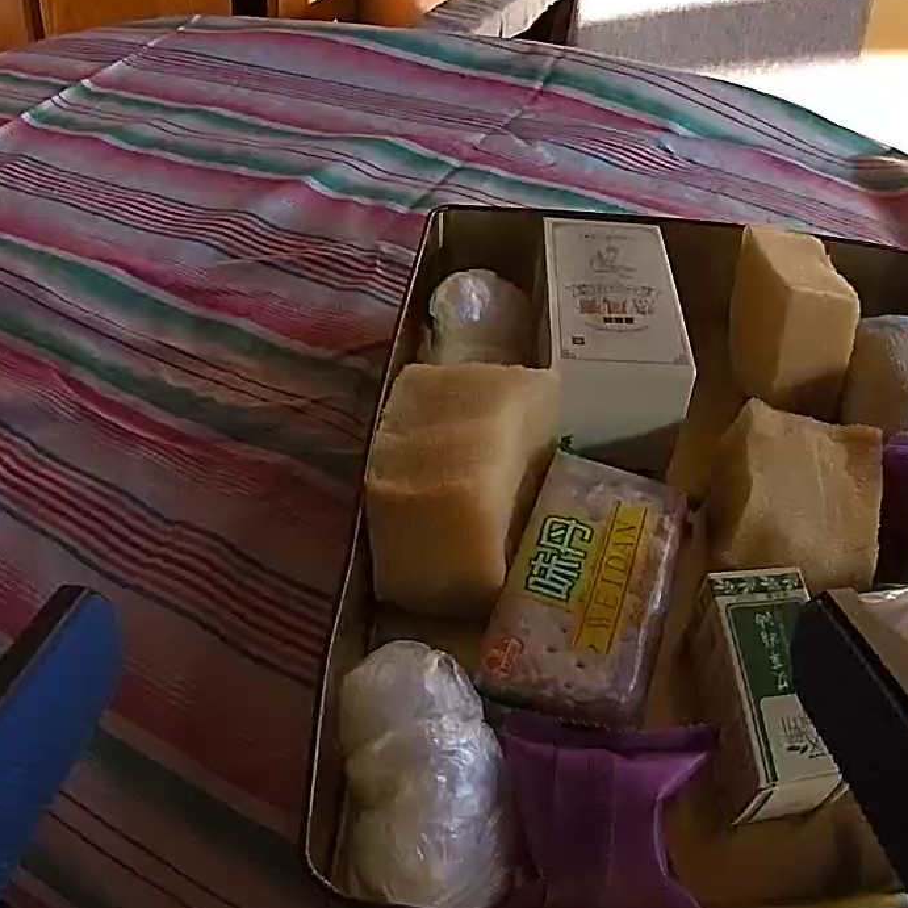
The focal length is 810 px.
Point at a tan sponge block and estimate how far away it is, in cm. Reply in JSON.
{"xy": [461, 446], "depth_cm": 23.7}
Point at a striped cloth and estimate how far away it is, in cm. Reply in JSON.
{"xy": [61, 316], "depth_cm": 35.7}
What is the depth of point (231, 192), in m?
0.441
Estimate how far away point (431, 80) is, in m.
0.550
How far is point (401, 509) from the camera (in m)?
0.222
